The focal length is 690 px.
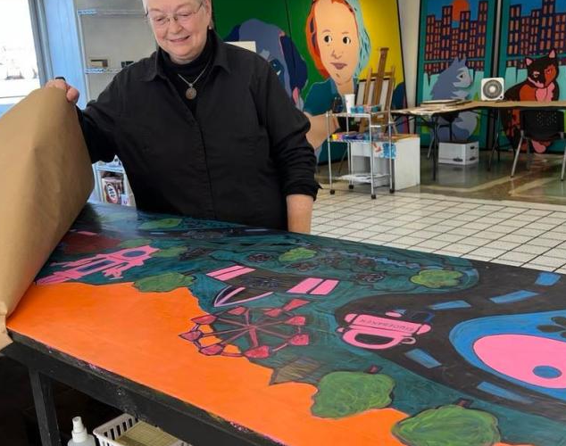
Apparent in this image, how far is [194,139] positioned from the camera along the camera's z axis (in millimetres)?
2123

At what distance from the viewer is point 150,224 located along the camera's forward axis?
79.6 inches

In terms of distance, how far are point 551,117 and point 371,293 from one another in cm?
697

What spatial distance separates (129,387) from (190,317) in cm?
23

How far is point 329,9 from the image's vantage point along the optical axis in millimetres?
9698

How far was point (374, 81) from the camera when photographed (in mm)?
9189

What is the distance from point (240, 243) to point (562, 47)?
8.67m

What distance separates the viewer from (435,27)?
10.5 meters

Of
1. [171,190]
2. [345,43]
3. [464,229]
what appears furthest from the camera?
[345,43]

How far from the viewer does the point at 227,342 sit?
1.11 m

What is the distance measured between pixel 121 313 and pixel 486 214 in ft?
18.0

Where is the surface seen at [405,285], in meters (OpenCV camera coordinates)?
(0.24, 0.12, 1.32)

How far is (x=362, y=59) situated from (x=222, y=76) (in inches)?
330

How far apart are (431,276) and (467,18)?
9551 millimetres

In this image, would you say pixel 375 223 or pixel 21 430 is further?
pixel 375 223

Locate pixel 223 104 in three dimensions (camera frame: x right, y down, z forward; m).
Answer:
(-0.18, -0.36, 2.12)

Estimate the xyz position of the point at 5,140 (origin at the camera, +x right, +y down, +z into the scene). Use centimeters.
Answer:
(-71, -21, 181)

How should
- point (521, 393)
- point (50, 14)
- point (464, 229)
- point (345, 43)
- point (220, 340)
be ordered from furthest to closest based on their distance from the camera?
point (345, 43)
point (50, 14)
point (464, 229)
point (220, 340)
point (521, 393)

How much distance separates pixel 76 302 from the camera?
4.52ft

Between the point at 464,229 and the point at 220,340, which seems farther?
the point at 464,229

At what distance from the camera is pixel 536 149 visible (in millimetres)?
9500

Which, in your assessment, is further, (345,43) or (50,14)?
(345,43)

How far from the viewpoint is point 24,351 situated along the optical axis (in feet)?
4.31
